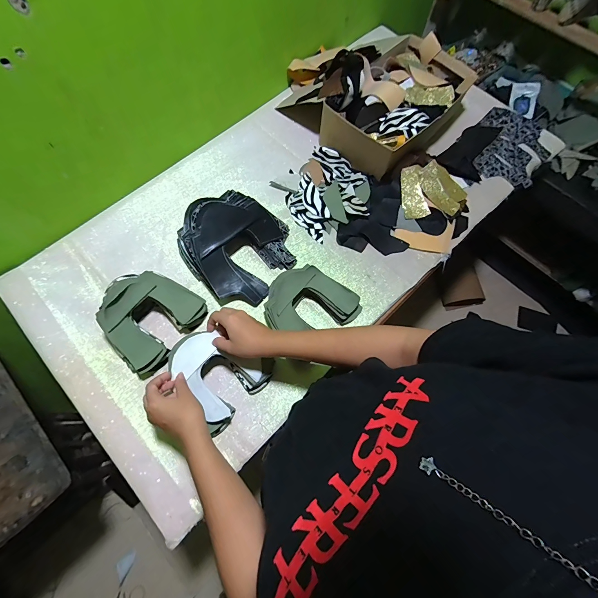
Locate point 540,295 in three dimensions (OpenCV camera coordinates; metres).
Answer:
(1.067, -0.014, 1.337)

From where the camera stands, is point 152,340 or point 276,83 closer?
point 152,340

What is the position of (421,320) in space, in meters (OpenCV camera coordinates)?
(0.593, 0.102, 1.462)

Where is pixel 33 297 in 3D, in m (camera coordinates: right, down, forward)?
(-0.522, -0.004, 0.595)

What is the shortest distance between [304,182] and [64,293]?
554 millimetres

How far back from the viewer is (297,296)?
1.903 ft

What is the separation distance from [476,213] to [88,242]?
85.7cm

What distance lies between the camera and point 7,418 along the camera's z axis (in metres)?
0.54

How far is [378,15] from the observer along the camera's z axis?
2.705 ft

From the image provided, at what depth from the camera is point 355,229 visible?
2.184 ft

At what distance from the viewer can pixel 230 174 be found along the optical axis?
2.363 ft

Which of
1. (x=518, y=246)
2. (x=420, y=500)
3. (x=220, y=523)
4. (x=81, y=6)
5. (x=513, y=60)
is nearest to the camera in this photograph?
(x=420, y=500)

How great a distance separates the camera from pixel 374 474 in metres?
0.19

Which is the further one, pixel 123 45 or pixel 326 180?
pixel 326 180

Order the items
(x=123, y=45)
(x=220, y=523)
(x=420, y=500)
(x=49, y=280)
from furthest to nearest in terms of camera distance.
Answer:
(x=49, y=280) → (x=123, y=45) → (x=220, y=523) → (x=420, y=500)

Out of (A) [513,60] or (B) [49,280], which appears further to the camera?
(A) [513,60]

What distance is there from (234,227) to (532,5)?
34.61 inches

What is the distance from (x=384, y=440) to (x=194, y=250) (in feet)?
1.58

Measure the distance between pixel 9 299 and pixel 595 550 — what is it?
0.84 meters

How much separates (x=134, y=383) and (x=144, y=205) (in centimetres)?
38.9

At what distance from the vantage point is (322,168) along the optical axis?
2.312ft

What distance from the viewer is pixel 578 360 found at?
0.20 metres

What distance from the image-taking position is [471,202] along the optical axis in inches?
27.52
